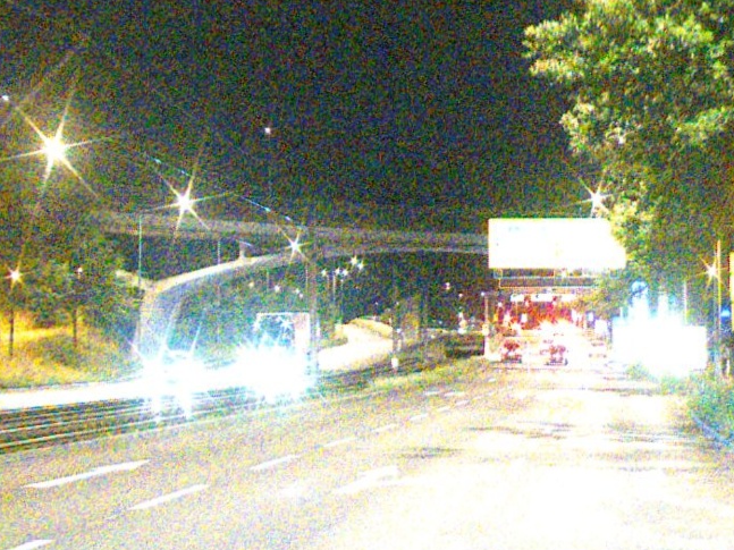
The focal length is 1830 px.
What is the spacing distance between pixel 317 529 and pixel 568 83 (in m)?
14.1

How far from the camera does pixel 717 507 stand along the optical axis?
60.1 feet

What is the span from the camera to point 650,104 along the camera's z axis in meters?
29.7

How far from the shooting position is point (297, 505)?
1850 centimetres

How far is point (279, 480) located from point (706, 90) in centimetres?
1452

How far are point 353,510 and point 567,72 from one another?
40.6 ft

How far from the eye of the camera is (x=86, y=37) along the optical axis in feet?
115

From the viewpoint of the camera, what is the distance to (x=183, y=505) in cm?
1852

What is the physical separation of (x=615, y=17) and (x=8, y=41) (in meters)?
12.2

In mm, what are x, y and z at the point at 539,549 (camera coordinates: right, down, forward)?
(1350, 2063, 14383)

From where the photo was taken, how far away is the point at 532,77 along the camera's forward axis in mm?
30830

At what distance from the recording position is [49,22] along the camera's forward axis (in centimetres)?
3283

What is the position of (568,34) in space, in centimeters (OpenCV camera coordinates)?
(330, -375, 2990)

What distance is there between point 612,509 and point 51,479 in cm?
714

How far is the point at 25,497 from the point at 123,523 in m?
2.86

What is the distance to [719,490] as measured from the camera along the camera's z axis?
2083cm

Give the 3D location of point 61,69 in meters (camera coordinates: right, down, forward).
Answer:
(-5.52, -3.58, 34.89)

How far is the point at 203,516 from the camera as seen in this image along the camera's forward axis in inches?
681
